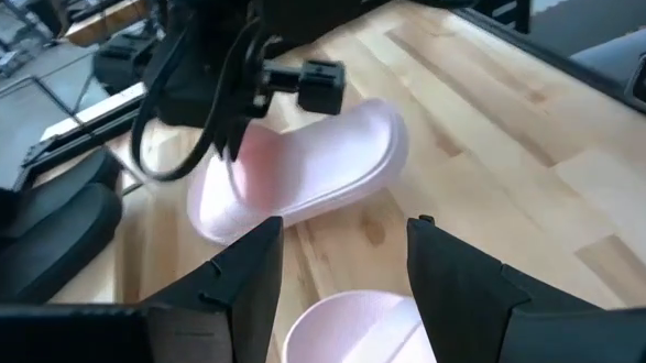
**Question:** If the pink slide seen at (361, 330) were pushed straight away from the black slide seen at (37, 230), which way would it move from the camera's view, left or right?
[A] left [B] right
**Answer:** [B]

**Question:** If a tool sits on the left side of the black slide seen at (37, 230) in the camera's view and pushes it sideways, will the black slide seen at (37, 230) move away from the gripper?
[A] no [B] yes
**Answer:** [A]

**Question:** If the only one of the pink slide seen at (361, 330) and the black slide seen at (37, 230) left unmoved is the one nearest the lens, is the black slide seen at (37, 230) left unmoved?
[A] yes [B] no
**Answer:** [B]

